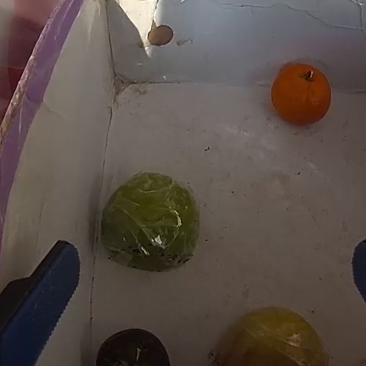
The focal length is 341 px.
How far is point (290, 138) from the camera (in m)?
0.246
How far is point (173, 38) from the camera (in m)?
0.225
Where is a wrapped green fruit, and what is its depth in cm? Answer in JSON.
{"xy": [151, 221], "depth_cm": 17.6}
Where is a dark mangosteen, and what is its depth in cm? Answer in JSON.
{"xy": [133, 363], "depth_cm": 14.5}
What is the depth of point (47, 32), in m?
0.124
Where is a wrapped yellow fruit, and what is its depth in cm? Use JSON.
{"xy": [269, 357], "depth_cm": 14.6}
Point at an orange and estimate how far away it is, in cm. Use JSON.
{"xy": [300, 94], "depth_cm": 22.8}
